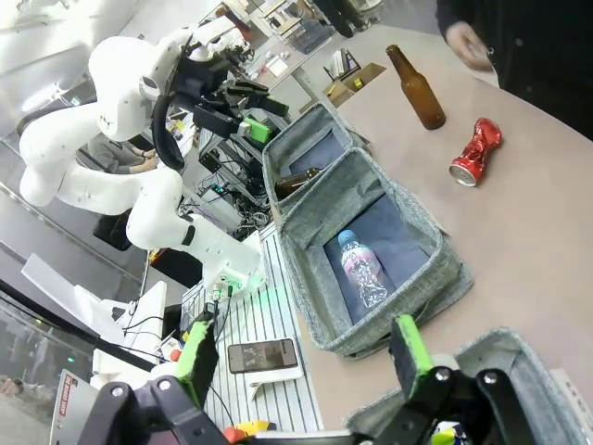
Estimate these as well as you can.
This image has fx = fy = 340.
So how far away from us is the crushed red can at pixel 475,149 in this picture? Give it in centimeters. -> 47.9 cm
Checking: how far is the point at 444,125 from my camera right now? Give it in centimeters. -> 61.3 cm
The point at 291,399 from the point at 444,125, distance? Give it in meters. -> 0.656 m
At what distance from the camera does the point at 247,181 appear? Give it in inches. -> 98.6 in
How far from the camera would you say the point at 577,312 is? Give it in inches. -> 11.4 in
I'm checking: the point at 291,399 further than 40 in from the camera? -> no
